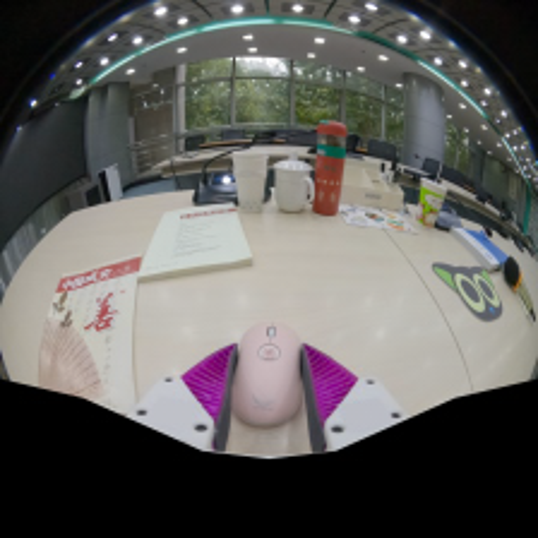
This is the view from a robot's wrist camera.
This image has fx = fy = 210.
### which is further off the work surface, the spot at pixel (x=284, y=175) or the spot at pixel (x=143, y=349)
spot at pixel (x=284, y=175)

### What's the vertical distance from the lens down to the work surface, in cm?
19.0

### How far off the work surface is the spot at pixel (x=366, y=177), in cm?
7.2

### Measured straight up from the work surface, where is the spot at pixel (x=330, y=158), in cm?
13.4

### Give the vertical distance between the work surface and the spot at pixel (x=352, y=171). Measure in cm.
8.1

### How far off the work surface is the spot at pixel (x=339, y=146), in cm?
16.6

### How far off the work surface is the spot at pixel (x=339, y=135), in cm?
19.0

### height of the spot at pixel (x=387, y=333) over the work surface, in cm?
0.0

